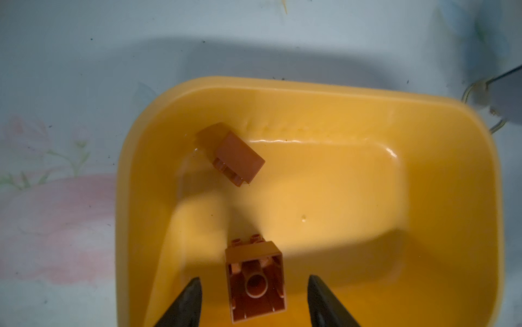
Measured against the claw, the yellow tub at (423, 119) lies right.
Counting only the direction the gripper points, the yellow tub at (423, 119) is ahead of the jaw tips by 2.8 in.
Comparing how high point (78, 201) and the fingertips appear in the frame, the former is higher.
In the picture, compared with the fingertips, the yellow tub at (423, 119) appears higher.
